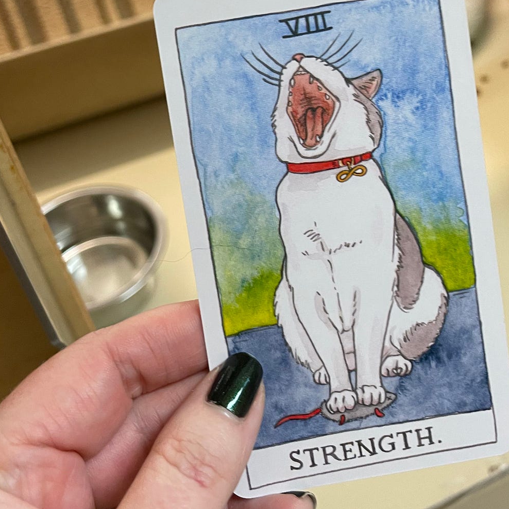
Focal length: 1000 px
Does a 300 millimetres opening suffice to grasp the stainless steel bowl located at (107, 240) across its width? Yes
